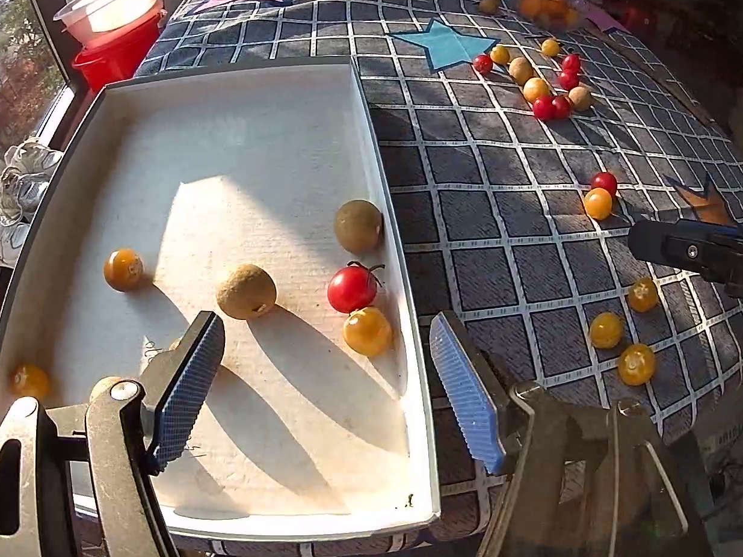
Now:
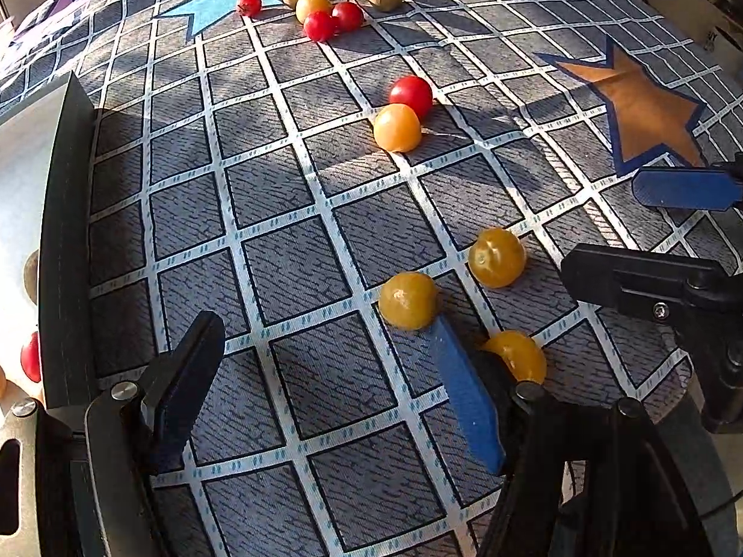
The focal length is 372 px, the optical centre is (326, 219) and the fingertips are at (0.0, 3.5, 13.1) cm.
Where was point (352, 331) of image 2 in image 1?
[572, 317]
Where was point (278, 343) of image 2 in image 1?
[534, 315]
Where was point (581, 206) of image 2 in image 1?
[679, 282]
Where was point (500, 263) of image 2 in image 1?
[646, 297]
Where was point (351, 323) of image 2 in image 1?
[572, 312]
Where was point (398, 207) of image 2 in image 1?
[594, 252]
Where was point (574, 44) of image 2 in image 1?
[687, 174]
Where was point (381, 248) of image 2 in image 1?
[586, 273]
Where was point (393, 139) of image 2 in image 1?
[596, 210]
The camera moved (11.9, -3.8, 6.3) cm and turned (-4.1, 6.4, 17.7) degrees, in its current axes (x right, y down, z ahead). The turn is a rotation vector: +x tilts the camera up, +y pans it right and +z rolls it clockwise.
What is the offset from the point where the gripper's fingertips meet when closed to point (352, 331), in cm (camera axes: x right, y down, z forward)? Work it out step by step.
Match in image 1: (572, 317)
Lens distortion: too large to triangulate
Estimated depth ≈ 12.6 cm
Right of the camera = (x - centre x) × depth / focal length = (352 - 326) × 12.6 / 372 = 0.9 cm
Down from the camera = (y - centre y) × depth / focal length = (331 - 219) × 12.6 / 372 = 3.8 cm
Offset = (right, down, depth) - fingertips = (0.9, 3.8, 12.6) - (0.0, 3.5, 13.1) = (0.9, 0.3, -0.5) cm
Is that point where the fingertips would close? yes
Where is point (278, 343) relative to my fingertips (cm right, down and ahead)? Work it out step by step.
Match in image 1: (534, 315)
Lens distortion: too large to triangulate
Estimated depth ≈ 12.6 cm
Right of the camera ≈ -1.7 cm
Down from the camera ≈ 4.4 cm
Offset = (right, down, depth) - fingertips = (-1.7, 4.4, 12.6) - (0.0, 3.5, 13.1) = (-1.7, 0.9, -0.5) cm
Is that point where the fingertips would close? yes
